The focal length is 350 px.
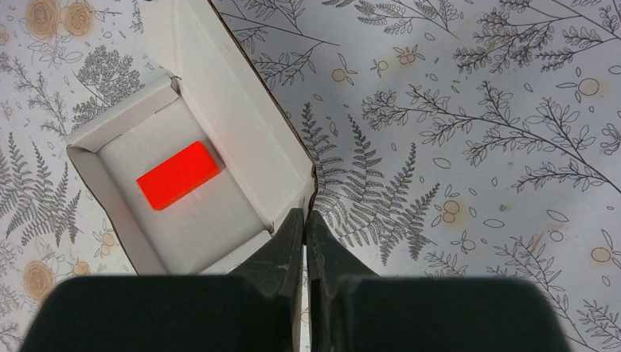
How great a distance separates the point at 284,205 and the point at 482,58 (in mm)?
139

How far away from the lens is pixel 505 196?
0.197m

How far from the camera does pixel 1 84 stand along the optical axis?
0.310 m

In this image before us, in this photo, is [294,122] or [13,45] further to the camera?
[13,45]

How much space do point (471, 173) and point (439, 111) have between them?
0.041 meters

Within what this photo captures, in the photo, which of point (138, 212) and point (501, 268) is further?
point (138, 212)

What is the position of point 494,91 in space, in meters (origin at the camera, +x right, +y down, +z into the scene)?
(0.104, -0.048, 0.194)

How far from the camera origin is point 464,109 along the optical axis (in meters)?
0.199

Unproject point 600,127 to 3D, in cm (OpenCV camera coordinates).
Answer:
(15.3, -2.5, 18.1)

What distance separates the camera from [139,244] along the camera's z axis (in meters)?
0.238

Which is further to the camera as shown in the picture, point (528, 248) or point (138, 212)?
point (138, 212)

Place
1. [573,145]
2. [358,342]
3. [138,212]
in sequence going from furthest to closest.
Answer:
[138,212] → [573,145] → [358,342]

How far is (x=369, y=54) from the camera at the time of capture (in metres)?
0.212

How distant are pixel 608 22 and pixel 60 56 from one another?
0.382 metres

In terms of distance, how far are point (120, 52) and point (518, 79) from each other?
0.280 meters

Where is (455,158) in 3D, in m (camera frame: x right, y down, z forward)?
(0.085, -0.010, 0.203)

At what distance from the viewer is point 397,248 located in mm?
217

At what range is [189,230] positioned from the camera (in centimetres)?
24.5

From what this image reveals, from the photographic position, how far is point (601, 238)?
0.185 m

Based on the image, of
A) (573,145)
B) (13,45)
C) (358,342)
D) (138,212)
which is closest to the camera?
(358,342)

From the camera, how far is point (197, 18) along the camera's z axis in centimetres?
15.5

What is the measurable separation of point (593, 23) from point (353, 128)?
0.136m

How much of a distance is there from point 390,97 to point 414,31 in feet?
0.133
